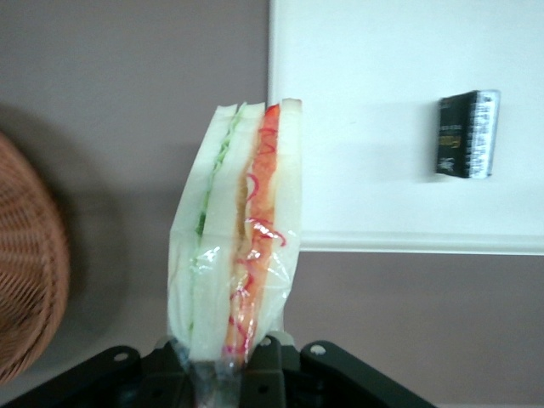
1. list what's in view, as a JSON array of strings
["wrapped sandwich", "wicker basket", "small black box with a white printed side", "white tray or board", "black gripper"]
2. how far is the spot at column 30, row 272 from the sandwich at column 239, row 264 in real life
Roughly 33.0 cm.
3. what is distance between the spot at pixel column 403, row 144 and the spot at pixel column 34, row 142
Roughly 36.7 cm.
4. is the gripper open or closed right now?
It's closed around the item it's holding.
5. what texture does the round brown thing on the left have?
It has a woven wicker texture.
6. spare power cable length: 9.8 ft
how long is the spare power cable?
9.8 ft
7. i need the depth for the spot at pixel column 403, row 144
Roughly 32.9 cm.
